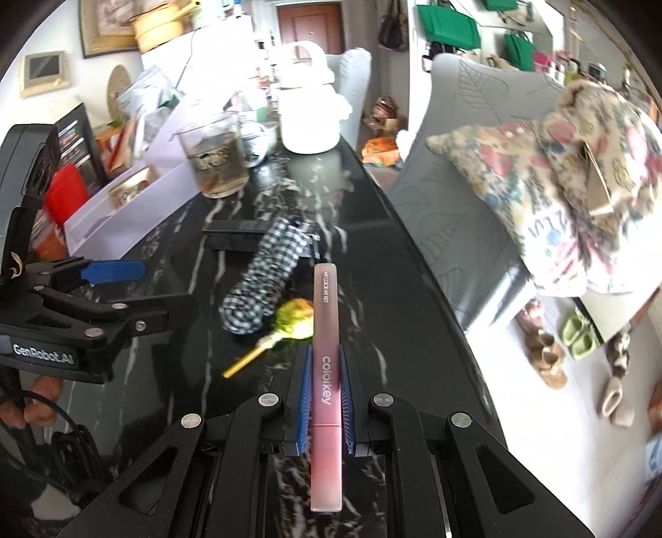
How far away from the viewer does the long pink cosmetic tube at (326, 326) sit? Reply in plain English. The long pink cosmetic tube at (326, 326) has a depth from the camera of 0.127 metres.
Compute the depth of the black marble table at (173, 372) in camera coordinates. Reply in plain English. The camera depth at the black marble table at (173, 372) is 0.162 metres.
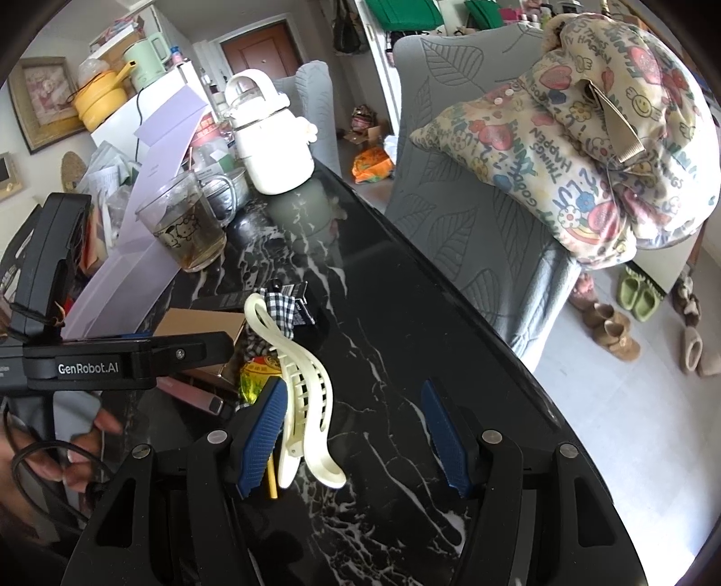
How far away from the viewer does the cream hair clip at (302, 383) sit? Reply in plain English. The cream hair clip at (302, 383) has a depth from the camera of 0.136 metres.
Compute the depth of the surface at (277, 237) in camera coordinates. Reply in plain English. The camera depth at the surface at (277, 237) is 0.297 metres.
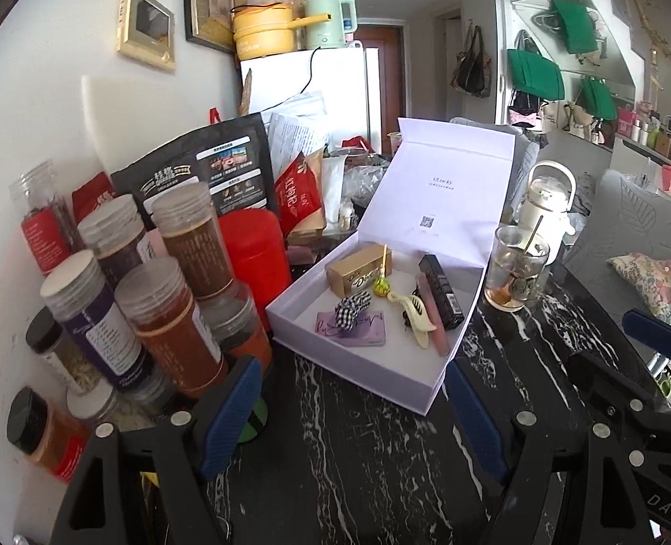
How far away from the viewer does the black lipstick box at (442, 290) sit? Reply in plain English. The black lipstick box at (442, 290) has a depth from the camera of 0.376 metres.
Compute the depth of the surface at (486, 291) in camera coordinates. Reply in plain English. The camera depth at the surface at (486, 291) is 0.403 metres.
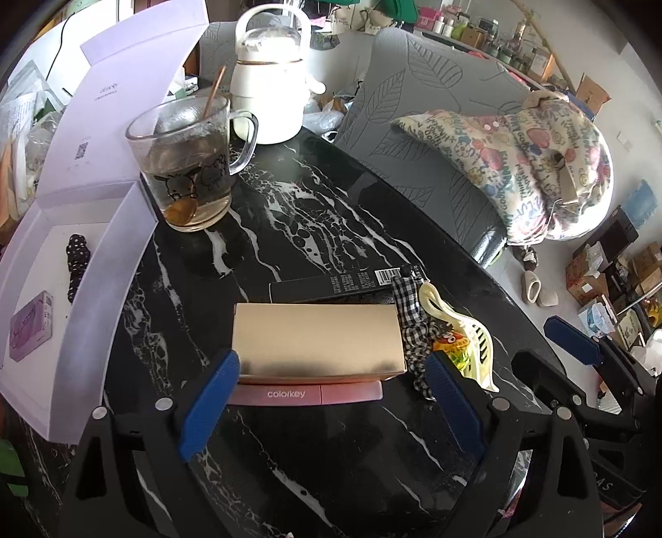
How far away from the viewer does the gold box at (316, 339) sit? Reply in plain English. The gold box at (316, 339) has a depth from the camera of 0.140 metres.
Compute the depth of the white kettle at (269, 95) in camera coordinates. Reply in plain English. The camera depth at the white kettle at (269, 95) is 0.235 metres.
